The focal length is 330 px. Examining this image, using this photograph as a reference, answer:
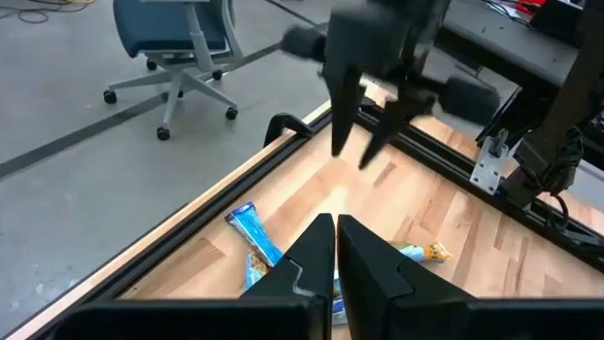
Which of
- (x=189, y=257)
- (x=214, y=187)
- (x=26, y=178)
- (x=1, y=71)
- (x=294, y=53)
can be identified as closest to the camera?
(x=294, y=53)

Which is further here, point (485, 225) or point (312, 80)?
point (312, 80)

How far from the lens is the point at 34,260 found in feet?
3.818

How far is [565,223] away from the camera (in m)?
0.588

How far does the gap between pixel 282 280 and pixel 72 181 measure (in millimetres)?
1650

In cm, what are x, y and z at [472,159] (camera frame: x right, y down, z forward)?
(35.5, -2.2, 68.9)

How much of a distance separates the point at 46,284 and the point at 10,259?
16.7 cm

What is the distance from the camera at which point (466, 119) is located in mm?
232

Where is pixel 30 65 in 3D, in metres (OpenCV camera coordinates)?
(-1.494, -0.575, 1.829)

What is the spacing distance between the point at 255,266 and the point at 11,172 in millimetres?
1499

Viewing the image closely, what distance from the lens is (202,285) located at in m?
0.395

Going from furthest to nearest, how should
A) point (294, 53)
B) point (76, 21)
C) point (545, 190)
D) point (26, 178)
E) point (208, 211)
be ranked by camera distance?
point (76, 21) > point (26, 178) > point (545, 190) > point (208, 211) > point (294, 53)

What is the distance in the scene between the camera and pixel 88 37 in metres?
2.104

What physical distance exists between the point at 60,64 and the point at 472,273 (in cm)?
226.9

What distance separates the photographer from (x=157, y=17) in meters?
1.458

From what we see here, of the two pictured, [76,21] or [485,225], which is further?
[76,21]

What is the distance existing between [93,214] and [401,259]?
4.986ft

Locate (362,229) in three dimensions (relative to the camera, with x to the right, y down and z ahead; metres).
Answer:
(0.017, 0.016, 0.093)

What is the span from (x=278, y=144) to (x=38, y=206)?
1.240 meters

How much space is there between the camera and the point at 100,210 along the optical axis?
134.0 centimetres

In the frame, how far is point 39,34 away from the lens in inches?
79.81

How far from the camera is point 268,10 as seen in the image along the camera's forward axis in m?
2.925

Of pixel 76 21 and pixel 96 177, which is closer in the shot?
pixel 96 177
